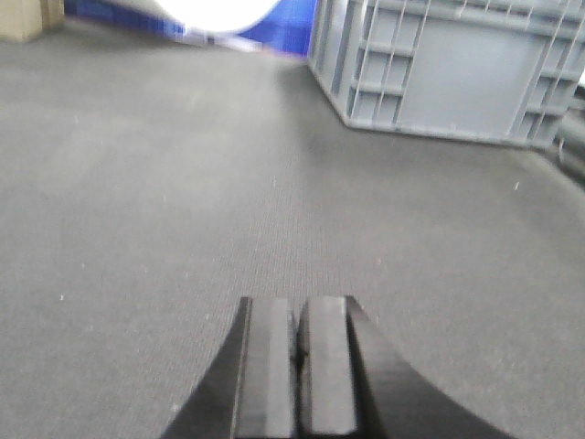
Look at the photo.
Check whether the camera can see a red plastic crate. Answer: No.
Point to the grey crate. Answer: (448, 69)
